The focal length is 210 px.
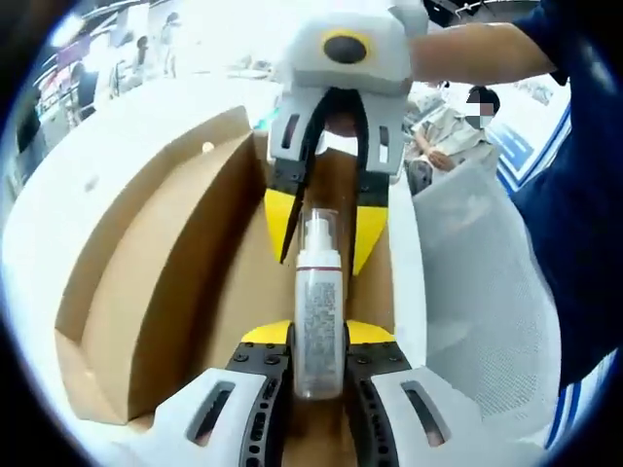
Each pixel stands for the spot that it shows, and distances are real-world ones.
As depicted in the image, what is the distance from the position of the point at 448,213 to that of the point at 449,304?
15.4cm

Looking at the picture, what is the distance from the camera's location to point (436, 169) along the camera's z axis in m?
0.875

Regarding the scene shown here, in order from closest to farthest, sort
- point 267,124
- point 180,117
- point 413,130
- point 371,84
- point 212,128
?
point 371,84 < point 212,128 < point 267,124 < point 180,117 < point 413,130

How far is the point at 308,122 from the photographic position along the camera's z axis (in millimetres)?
123

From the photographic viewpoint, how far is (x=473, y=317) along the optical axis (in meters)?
0.198

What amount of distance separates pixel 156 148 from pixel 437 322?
0.572 metres

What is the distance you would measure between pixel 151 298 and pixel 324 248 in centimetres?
11.5

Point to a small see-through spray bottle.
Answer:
(319, 310)

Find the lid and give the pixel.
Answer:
(92, 293)

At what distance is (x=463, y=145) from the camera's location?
0.836 meters

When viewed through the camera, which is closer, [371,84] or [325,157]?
[371,84]

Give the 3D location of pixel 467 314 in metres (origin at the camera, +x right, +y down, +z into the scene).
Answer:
(0.201, 0.113, 0.208)

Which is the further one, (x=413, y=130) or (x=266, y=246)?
(x=413, y=130)

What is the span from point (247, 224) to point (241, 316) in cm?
11.1

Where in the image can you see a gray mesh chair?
[476,272]

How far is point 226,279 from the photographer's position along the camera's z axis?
191mm

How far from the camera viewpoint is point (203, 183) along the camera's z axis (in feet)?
0.505

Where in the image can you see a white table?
(126, 125)

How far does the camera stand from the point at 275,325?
0.331 feet

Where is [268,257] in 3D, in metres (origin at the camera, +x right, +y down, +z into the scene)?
(-0.056, 0.028, 0.220)

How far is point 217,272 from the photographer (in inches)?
7.54
